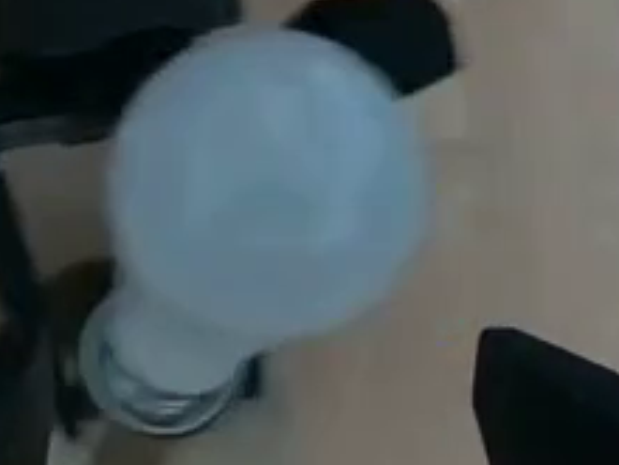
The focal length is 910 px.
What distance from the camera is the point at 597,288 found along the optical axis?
35.6 cm

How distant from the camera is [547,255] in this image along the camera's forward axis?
356mm

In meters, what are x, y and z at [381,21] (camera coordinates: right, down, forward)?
(0.019, -0.057, 0.251)

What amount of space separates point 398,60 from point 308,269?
0.327 ft

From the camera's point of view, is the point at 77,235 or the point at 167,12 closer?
the point at 167,12

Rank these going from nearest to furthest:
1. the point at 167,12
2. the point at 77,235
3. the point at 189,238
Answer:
the point at 189,238
the point at 167,12
the point at 77,235

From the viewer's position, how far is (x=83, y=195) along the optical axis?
315mm

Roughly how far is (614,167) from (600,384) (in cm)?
30.3

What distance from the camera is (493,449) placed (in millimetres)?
107

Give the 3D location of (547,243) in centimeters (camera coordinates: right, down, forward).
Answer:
(8.7, 0.4, 35.8)

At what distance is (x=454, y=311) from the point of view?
337 millimetres

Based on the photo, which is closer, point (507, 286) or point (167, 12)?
point (167, 12)

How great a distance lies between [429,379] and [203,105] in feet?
0.609

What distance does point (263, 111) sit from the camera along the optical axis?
0.164m

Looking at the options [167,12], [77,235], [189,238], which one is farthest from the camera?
[77,235]

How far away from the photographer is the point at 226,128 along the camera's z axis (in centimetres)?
16.3

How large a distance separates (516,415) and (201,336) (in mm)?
93

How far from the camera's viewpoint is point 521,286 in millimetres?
348

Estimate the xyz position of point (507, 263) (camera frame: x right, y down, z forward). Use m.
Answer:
(0.071, 0.011, 0.350)

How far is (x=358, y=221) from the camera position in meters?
0.168

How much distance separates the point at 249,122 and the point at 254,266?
0.026m

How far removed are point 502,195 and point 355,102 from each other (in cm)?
20.1
